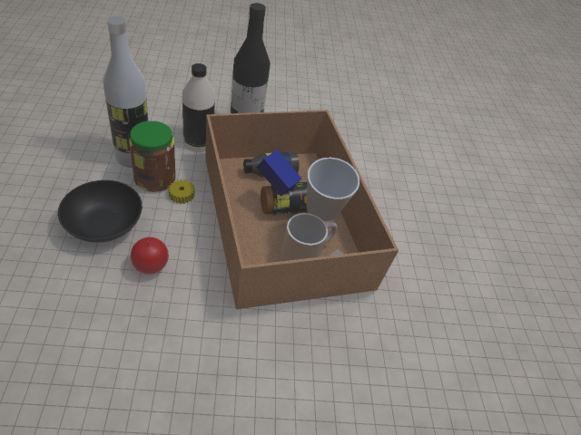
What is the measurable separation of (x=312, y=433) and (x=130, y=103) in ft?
2.109

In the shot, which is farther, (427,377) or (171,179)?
(171,179)

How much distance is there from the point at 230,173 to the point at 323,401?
50.5 cm

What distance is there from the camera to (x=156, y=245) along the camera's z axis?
2.517 feet

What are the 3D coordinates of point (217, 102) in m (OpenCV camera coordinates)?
(-0.185, -0.289, 1.154)

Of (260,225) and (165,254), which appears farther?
(260,225)

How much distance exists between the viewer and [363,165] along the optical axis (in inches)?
42.45

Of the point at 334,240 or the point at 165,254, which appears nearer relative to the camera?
the point at 165,254

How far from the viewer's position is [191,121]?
962 mm

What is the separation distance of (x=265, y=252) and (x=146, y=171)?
10.88 inches

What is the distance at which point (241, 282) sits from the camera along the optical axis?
71.7 cm

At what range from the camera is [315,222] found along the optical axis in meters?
0.838

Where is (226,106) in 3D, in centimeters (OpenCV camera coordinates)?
(-16.1, -27.9, 115.0)

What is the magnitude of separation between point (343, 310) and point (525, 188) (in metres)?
0.591

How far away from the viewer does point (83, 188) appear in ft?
2.788

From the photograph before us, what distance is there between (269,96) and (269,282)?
0.630 m

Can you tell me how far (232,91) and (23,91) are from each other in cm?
52.1

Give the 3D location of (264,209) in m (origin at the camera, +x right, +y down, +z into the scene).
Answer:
(-0.052, -0.015, 0.907)

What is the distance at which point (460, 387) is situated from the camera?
75.1 cm

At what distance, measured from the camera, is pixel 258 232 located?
89.2 cm

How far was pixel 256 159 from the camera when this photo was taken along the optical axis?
965 millimetres
